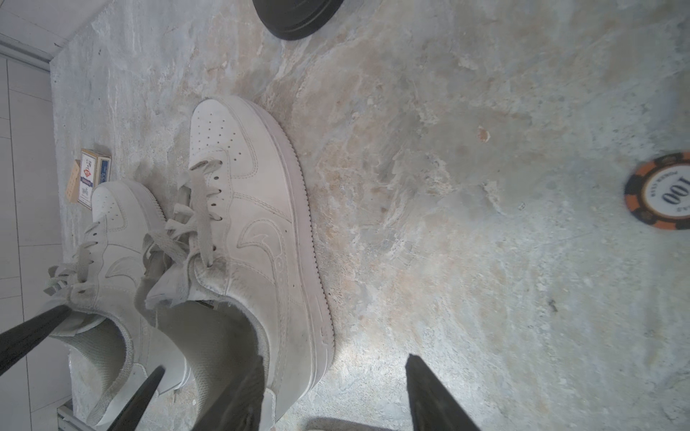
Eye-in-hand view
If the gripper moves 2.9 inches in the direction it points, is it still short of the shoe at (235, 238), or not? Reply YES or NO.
YES.
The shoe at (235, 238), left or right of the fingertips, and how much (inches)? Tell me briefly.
3.2 inches left.
